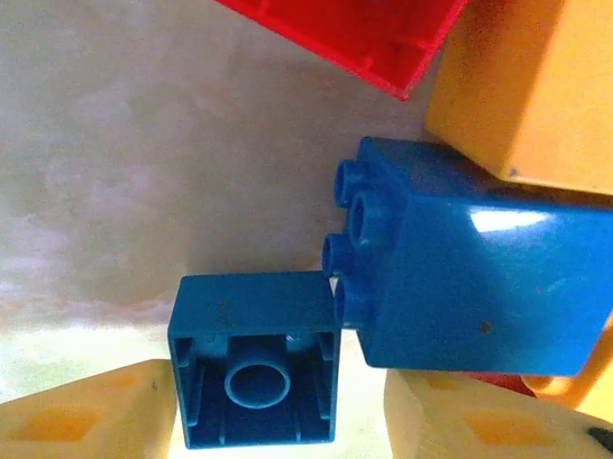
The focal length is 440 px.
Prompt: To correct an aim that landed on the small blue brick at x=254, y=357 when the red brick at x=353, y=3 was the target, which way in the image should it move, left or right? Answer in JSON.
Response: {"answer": "right"}

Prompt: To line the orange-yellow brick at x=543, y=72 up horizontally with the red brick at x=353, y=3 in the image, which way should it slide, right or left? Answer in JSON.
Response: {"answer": "left"}

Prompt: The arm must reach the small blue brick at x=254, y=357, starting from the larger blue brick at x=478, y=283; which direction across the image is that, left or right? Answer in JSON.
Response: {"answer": "left"}

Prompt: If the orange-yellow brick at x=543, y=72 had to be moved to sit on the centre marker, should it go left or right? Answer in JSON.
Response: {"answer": "left"}

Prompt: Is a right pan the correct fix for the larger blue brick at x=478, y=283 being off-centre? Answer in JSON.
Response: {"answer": "yes"}

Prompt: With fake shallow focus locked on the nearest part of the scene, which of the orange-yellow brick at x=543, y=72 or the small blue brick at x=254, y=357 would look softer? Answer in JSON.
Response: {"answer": "the small blue brick"}

